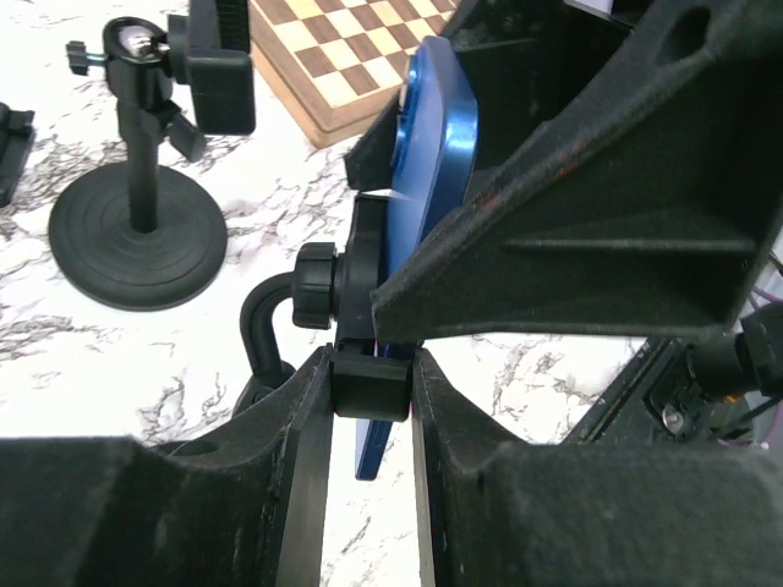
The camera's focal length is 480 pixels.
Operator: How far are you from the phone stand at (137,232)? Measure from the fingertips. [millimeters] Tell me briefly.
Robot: 251 millimeters from the fingertips.
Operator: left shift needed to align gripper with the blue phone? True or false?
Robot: false
